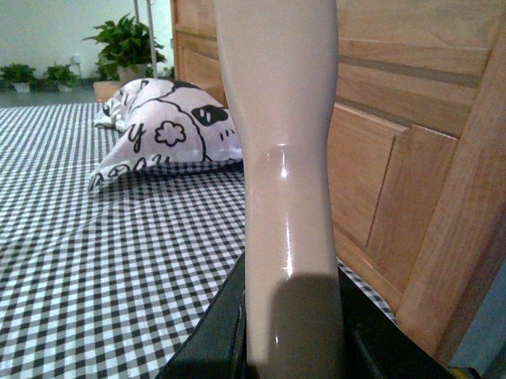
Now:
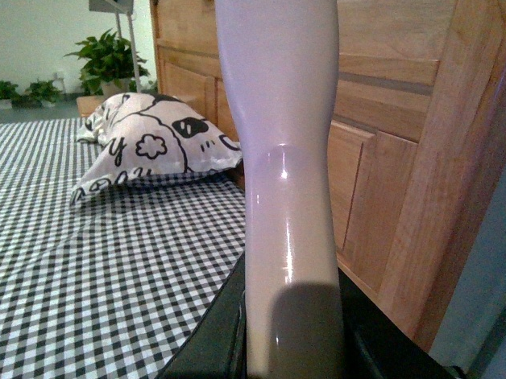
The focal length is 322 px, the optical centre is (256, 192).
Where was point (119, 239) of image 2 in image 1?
[137, 226]
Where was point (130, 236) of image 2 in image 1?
[148, 224]
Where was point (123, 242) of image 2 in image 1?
[141, 229]
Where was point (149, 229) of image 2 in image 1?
[167, 217]
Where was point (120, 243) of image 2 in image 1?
[138, 230]
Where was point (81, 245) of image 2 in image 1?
[100, 230]
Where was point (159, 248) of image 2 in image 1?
[177, 236]
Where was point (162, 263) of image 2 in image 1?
[180, 252]
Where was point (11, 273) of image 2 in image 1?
[32, 256]
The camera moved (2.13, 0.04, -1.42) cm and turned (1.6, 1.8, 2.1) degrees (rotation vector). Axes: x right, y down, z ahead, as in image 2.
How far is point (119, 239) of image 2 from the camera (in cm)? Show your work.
In image 1: (137, 226)
Lens distortion: small
With the camera's turn undone = (137, 226) rotated by (-1.6, -1.8, -2.1) degrees = (126, 240)
Shift in x = 126 − 119 = 7 px, too small to triangulate
Estimated depth ≈ 60.6 cm
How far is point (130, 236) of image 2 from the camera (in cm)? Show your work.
In image 1: (148, 224)
Lens distortion: small
With the camera's turn undone = (148, 224) rotated by (-1.6, -1.8, -2.1) degrees = (138, 238)
Shift in x = 138 − 130 = 8 px, too small to triangulate
Estimated depth ≈ 61.5 cm
